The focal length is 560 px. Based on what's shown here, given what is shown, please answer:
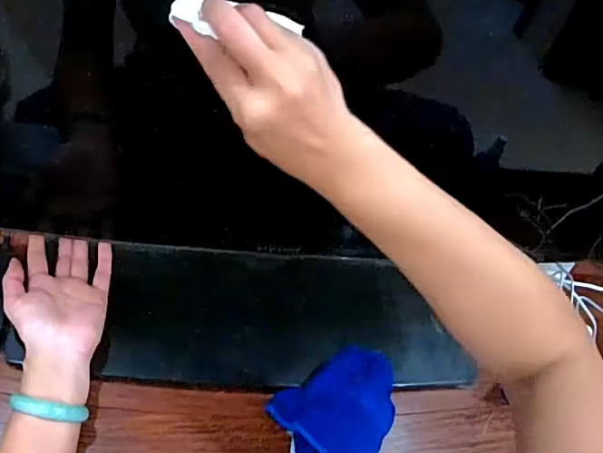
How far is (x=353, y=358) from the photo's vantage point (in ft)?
1.831

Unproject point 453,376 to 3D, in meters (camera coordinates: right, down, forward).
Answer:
(0.178, 0.169, 0.602)

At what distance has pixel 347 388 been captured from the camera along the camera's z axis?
53.2 cm

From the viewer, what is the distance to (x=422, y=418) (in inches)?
22.46

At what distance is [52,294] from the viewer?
1.548 ft

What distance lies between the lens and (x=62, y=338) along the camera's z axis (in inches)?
16.76

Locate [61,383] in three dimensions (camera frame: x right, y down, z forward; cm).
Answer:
(-18.6, 13.3, 41.2)

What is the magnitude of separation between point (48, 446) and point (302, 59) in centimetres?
34.2

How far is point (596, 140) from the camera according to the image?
0.892m

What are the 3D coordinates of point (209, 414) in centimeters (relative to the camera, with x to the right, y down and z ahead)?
(-7.8, 17.9, 50.5)

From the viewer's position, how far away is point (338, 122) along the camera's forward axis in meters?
0.342

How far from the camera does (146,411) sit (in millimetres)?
490

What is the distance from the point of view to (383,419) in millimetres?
526
